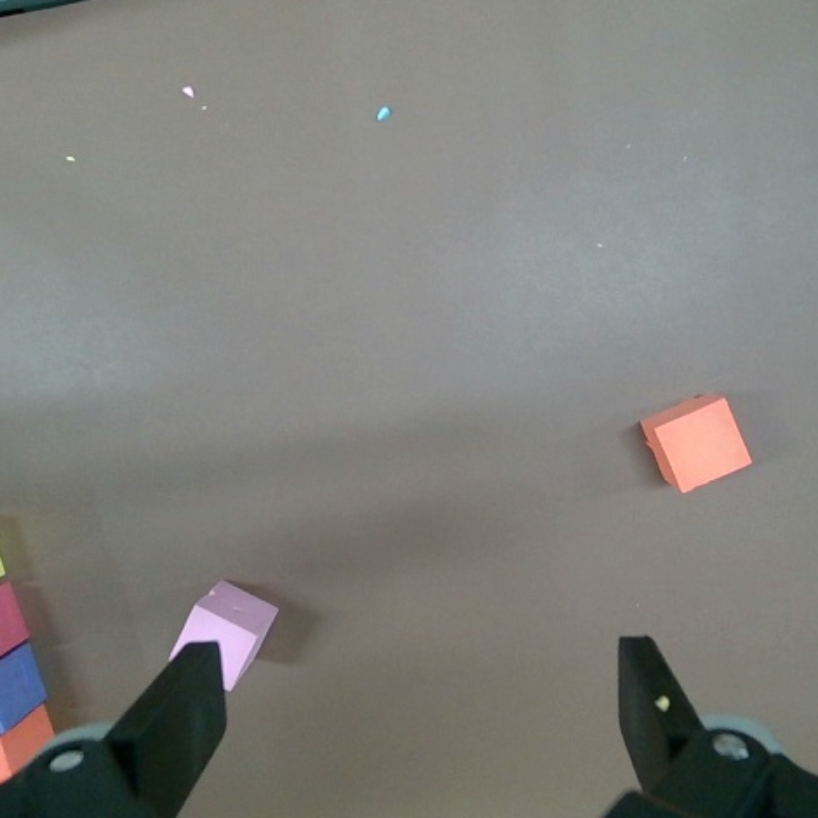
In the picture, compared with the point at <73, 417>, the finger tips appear lower.
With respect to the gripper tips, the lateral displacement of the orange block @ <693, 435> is 19.7cm right.
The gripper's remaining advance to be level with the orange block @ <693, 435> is 37.7cm.
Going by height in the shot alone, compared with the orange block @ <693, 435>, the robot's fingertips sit lower.
